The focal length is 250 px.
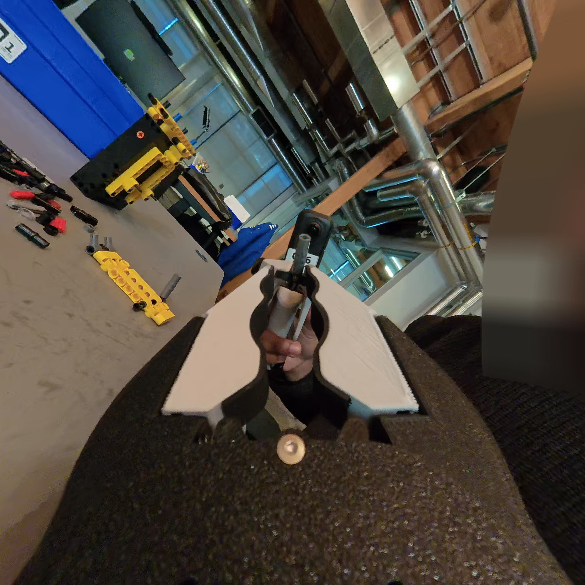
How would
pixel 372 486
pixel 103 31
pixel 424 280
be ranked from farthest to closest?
pixel 103 31, pixel 424 280, pixel 372 486

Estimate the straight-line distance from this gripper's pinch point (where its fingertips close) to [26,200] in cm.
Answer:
19.3

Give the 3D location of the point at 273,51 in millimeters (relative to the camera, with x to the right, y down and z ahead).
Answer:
(-295, -3781, 3858)

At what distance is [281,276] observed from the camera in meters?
0.162

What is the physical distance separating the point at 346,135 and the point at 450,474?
485.8 centimetres

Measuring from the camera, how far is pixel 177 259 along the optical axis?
36.0 centimetres

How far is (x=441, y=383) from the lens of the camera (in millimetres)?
70

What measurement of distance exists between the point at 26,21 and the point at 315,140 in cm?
477.1

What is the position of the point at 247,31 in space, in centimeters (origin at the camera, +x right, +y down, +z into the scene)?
(-70.2, -406.9, 383.2)

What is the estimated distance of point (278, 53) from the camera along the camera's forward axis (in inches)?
152.83

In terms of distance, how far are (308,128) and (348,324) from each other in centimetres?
500.1

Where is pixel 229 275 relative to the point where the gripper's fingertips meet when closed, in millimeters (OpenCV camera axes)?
(-499, -120, 1794)

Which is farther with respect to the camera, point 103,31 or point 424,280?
point 103,31

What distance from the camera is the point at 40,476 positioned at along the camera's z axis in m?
0.080

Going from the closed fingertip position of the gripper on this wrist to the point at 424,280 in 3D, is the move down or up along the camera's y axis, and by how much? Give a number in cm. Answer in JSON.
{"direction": "up", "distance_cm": 13.4}

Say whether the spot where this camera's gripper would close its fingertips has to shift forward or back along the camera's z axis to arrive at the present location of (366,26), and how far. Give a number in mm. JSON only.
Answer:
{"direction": "forward", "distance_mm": 1859}

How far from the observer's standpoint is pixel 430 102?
2.776 metres

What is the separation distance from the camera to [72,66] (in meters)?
0.299

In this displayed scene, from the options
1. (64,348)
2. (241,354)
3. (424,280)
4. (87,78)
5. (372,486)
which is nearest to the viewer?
(372,486)

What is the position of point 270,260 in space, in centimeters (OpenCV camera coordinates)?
(-1.8, -2.6, 20.1)

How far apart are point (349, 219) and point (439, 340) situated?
174.29 inches

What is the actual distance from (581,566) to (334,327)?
0.190 meters

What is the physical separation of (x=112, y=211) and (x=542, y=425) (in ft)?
1.488

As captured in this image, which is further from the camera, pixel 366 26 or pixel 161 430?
pixel 366 26

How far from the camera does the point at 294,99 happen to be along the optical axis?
3982mm

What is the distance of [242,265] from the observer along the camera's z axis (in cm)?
193.1

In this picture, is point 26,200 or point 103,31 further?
point 103,31
